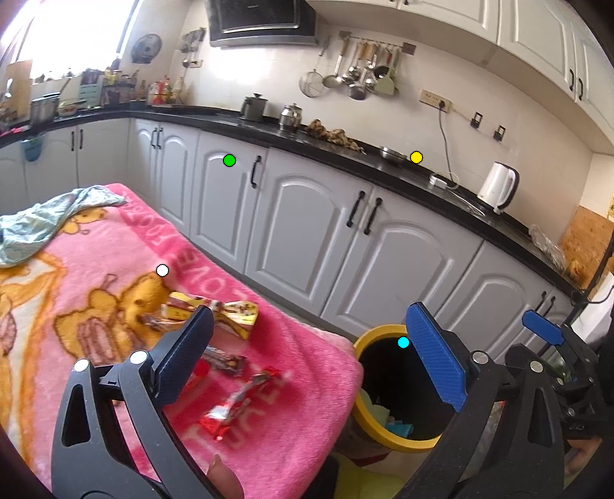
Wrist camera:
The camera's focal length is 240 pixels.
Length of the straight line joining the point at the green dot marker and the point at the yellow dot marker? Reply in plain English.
Best guess: 902 mm.

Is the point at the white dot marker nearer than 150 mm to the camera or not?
no

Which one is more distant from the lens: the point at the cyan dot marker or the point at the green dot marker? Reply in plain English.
That would be the point at the green dot marker.

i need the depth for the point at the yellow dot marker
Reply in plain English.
It's 1063 mm away.

